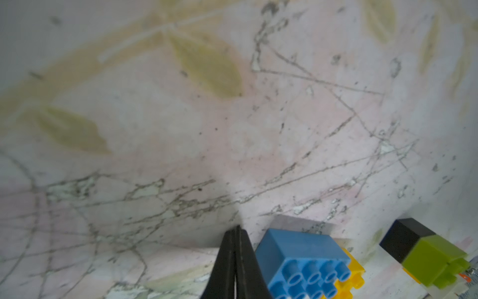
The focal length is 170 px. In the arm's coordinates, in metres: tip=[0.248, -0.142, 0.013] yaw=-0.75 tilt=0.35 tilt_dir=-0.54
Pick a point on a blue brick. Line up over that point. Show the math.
Blue brick: pixel (302, 261)
Going straight down, the gripper lands at: (234, 238)
Error right in the picture ~ 0.035 m
Error up in the picture ~ -0.010 m
Picture right, in the arm's axes = (cos(yaw), sin(yaw)) = (cos(-0.75), sin(-0.75)) = (0.732, -0.682)
Picture up, in the arm's axes = (-sin(yaw), cos(yaw)) = (0.682, 0.732)
Move = error right * picture right + error up * picture up = 0.035 * (0.732, -0.682) + (-0.010) * (0.682, 0.732) = (0.019, -0.031) m
Target = tip + move = (0.248, -0.142) + (0.019, -0.031) = (0.267, -0.173) m
Distance to move = sqrt(0.019**2 + (-0.031)**2) = 0.036 m
Lined up before moving (within 0.02 m)? 0.036 >= 0.02, so no
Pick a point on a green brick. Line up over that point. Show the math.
Green brick: pixel (434, 262)
Going straight down, the gripper lands at: (234, 238)
Error right in the picture ~ 0.159 m
Error up in the picture ~ -0.050 m
Picture right, in the arm's axes = (cos(yaw), sin(yaw)) = (cos(-0.75), sin(-0.75)) = (0.732, -0.682)
Picture up, in the arm's axes = (-sin(yaw), cos(yaw)) = (0.682, 0.732)
Move = error right * picture right + error up * picture up = 0.159 * (0.732, -0.682) + (-0.050) * (0.682, 0.732) = (0.082, -0.145) m
Target = tip + move = (0.248, -0.142) + (0.082, -0.145) = (0.330, -0.287) m
Distance to move = sqrt(0.082**2 + (-0.145)**2) = 0.167 m
Lined up before moving (within 0.02 m)? 0.167 >= 0.02, so no
